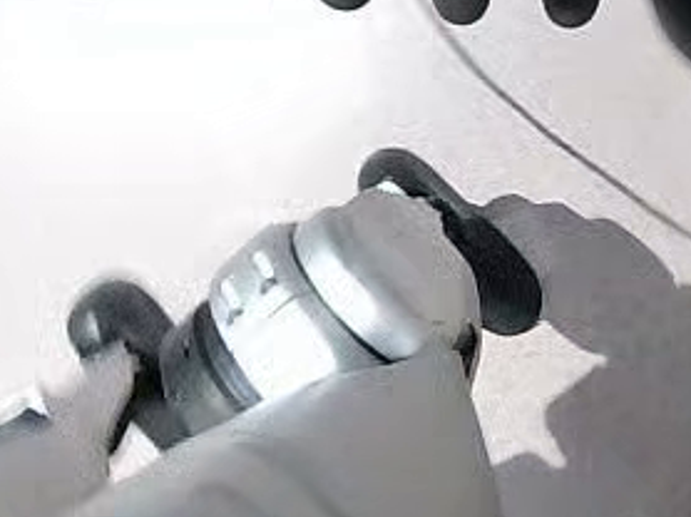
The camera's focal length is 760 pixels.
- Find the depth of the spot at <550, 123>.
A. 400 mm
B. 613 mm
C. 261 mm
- B
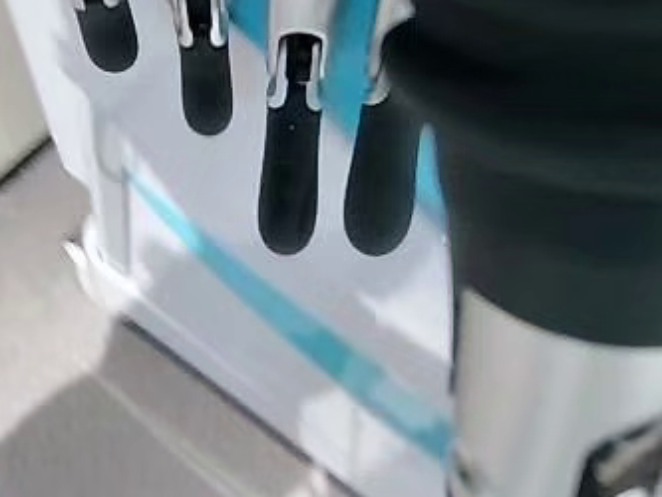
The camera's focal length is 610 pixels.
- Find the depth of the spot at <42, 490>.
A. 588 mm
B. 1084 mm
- A
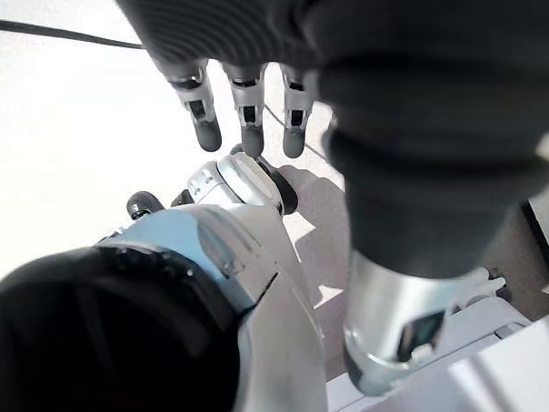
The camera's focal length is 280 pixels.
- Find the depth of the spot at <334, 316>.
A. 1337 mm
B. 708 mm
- B
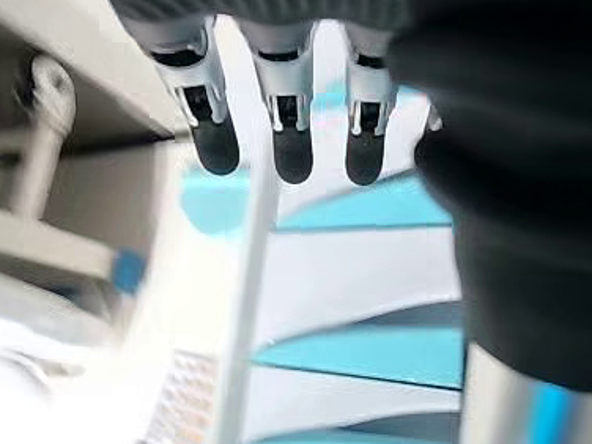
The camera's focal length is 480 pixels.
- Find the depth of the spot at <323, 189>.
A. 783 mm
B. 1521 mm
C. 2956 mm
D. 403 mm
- D
